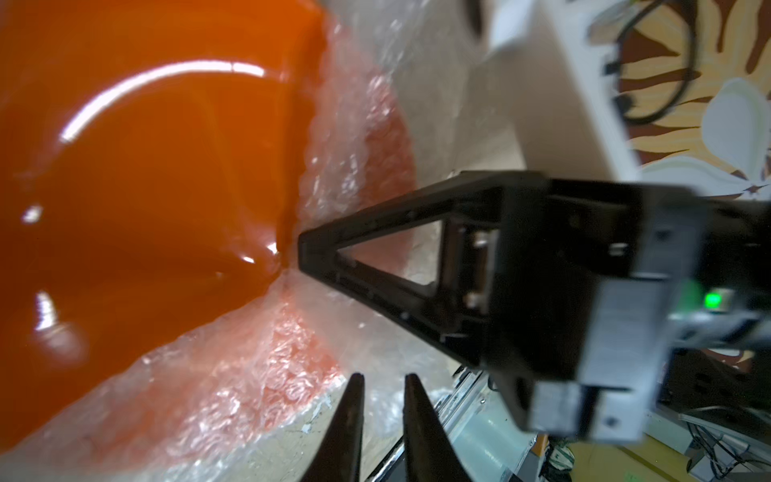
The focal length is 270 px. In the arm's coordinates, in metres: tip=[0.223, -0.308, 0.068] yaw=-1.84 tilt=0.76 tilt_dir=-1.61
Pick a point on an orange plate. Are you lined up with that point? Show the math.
Orange plate: pixel (146, 188)
Going straight down, the gripper lands at: (307, 318)
Gap right in the picture ≈ -0.048 m
Gap up in the picture ≈ 0.066 m
Picture right, in the arm's axes = (cos(yaw), sin(yaw)) = (cos(-1.84), sin(-1.84)) = (-0.266, -0.964)
Picture up, in the arm's axes = (-sin(yaw), cos(yaw)) = (0.964, -0.266)
Move = gap right × picture right + gap up × picture up = -0.048 × (-0.266, -0.964) + 0.066 × (0.964, -0.266) = (0.076, 0.029) m
New position = tip + move = (0.223, -0.308) + (0.076, 0.029) = (0.299, -0.279) m
Distance to move = √(0.076² + 0.029²) = 0.081 m
Lined up (within 0.02 m)? 0.081 ≥ 0.02, so no
